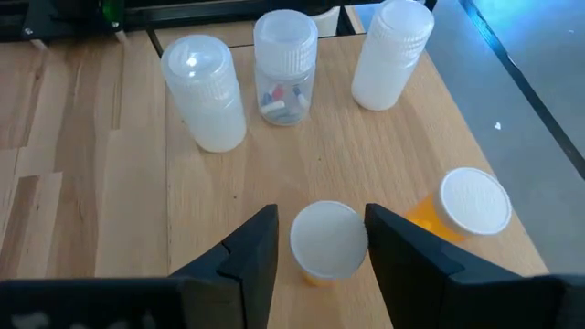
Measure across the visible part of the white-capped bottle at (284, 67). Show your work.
Actual size ~ 3.2 cm
Edges: (255, 67), (314, 67)
Size in pixels = 314 - 255 = 59 px
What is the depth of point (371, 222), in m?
0.098
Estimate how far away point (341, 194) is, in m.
0.168
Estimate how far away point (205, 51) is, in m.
0.136
